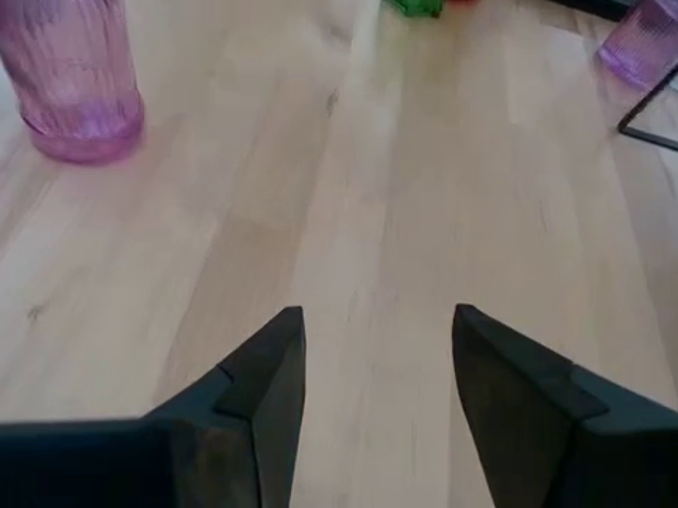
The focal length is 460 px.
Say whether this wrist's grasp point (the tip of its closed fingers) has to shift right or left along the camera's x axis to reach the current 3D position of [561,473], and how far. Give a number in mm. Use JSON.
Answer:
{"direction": "right", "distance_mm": 23}

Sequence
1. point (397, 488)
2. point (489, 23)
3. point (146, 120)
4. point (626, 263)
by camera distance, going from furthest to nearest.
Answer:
1. point (489, 23)
2. point (626, 263)
3. point (146, 120)
4. point (397, 488)

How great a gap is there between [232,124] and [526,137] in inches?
9.12

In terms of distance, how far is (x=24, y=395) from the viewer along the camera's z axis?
0.621 ft

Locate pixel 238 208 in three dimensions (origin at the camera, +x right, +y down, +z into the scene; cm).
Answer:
(-5.9, -2.7, 26.7)

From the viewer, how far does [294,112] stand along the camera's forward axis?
12.72 inches

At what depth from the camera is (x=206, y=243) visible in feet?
0.819

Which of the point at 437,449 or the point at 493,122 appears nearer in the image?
the point at 437,449

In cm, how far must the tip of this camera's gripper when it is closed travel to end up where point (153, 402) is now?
13.6

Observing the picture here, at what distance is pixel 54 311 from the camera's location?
21.1 centimetres

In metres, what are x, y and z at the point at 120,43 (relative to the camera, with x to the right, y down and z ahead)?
(-0.112, -0.108, 0.232)

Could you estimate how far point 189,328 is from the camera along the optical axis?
0.222 m

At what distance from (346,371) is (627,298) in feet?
0.659

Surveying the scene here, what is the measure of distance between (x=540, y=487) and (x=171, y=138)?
27.5 centimetres

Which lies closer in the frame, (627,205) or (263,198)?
(263,198)

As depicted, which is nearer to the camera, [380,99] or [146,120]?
[146,120]

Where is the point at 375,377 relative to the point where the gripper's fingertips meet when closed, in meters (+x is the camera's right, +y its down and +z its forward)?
(0.010, 0.044, 0.122)

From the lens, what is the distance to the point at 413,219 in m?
0.295

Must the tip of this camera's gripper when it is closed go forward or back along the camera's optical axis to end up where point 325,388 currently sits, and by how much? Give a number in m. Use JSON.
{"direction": "forward", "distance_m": 0.113}

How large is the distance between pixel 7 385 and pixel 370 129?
0.262 metres

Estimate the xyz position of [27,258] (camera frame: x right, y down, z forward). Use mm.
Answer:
(-153, 2, 221)

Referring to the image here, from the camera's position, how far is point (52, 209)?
238 millimetres

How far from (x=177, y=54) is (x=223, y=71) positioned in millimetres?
36

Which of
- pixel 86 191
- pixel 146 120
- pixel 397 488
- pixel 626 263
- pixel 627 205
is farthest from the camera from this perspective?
pixel 627 205

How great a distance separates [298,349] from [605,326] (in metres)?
0.263

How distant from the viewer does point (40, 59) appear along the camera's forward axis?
20.9 centimetres

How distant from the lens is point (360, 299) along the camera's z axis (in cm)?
25.3
